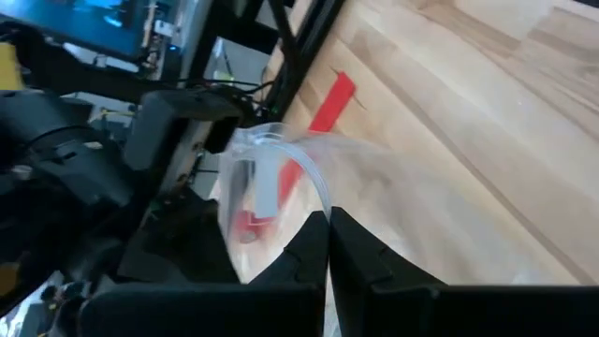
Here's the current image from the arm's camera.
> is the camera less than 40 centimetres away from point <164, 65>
No
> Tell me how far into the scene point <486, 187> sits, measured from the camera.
~0.260 metres
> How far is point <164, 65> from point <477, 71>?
~0.877 metres
